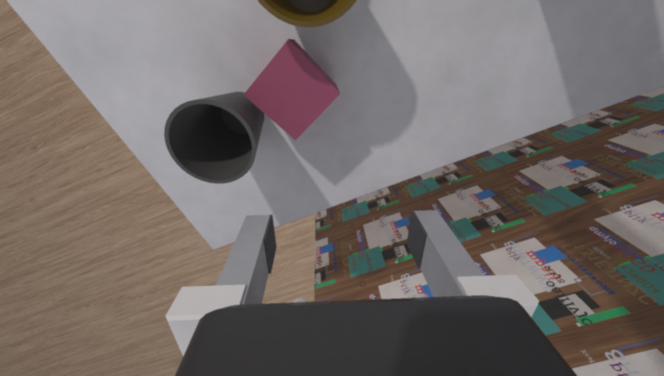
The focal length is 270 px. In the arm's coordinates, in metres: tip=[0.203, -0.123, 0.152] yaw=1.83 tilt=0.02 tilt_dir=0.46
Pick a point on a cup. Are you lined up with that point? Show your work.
Cup: at (214, 136)
Where the gripper would land: (329, 132)
Offset right in the image: about -0.110 m
Offset up in the image: about 0.010 m
Image right, in the arm's axes = (cos(yaw), sin(yaw)) = (cos(1.83), sin(1.83)) = (-0.256, 0.967)
Image up, in the arm's axes = (-sin(yaw), cos(yaw)) = (-0.967, -0.256)
Move = offset right * image right + offset up * image up = -0.110 * (-0.256, 0.967) + 0.010 * (-0.967, -0.256) = (0.018, -0.109) m
New position = tip + move = (0.203, -0.123) + (0.018, -0.109) = (0.221, -0.232) m
Distance to move = sqrt(0.018^2 + (-0.109)^2) = 0.110 m
Lined up (within 0.02 m)? 0.110 >= 0.02, so no
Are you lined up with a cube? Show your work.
Cube: at (293, 89)
Where the gripper would land: (329, 132)
Offset right in the image: about -0.031 m
Offset up in the image: about 0.054 m
Image right, in the arm's axes = (cos(yaw), sin(yaw)) = (cos(1.83), sin(1.83)) = (-0.256, 0.967)
Image up, in the arm's axes = (-sin(yaw), cos(yaw)) = (-0.967, -0.256)
Move = offset right * image right + offset up * image up = -0.031 * (-0.256, 0.967) + 0.054 * (-0.967, -0.256) = (-0.044, -0.044) m
New position = tip + move = (0.203, -0.123) + (-0.044, -0.044) = (0.159, -0.167) m
Distance to move = sqrt((-0.044)^2 + (-0.044)^2) = 0.062 m
Lined up (within 0.02 m)? 0.062 >= 0.02, so no
